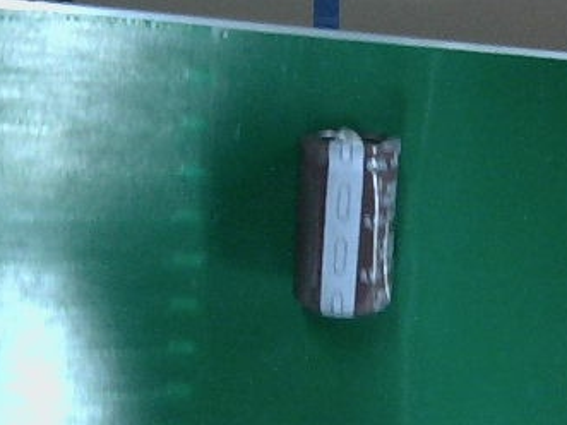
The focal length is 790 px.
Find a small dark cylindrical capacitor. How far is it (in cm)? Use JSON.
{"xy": [346, 167], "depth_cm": 22.4}
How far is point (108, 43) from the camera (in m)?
0.227
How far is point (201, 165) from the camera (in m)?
0.237
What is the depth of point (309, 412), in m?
0.256
